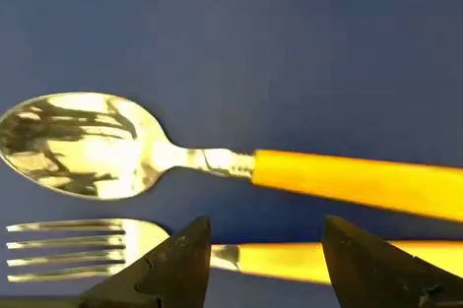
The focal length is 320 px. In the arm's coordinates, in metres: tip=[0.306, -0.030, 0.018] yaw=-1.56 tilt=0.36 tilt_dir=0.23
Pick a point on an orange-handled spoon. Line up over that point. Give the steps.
Orange-handled spoon: pixel (246, 161)
Going straight down, the gripper lands at: (268, 226)
Gap right in the picture: about -0.009 m
Gap up in the picture: about 0.027 m
Picture right, in the arm's axes = (cos(yaw), sin(yaw)) = (cos(-1.56), sin(-1.56)) = (0.011, -1.000)
Picture up, in the arm's axes = (-sin(yaw), cos(yaw)) = (1.000, 0.011)
Move = gap right * picture right + gap up * picture up = -0.009 * (0.011, -1.000) + 0.027 * (1.000, 0.011) = (0.027, 0.009) m
New position = tip + move = (0.306, -0.030) + (0.027, 0.009) = (0.333, -0.021) m
Length of the move = sqrt(0.027^2 + 0.009^2) = 0.028 m
Lined up before the move (within 0.02 m)? 0.028 >= 0.02, so no
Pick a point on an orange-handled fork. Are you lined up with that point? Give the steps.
Orange-handled fork: pixel (99, 244)
Going straight down, the gripper lands at: (268, 226)
Gap right in the picture: about -0.075 m
Gap up in the picture: about -0.008 m
Picture right, in the arm's axes = (cos(yaw), sin(yaw)) = (cos(-1.56), sin(-1.56)) = (0.011, -1.000)
Picture up, in the arm's axes = (-sin(yaw), cos(yaw)) = (1.000, 0.011)
Move = gap right * picture right + gap up * picture up = -0.075 * (0.011, -1.000) + (-0.008) * (1.000, 0.011) = (-0.009, 0.075) m
New position = tip + move = (0.306, -0.030) + (-0.009, 0.075) = (0.297, 0.045) m
Length of the move = sqrt((-0.009)^2 + 0.075^2) = 0.076 m
Lined up (within 0.02 m)? 0.076 >= 0.02, so no
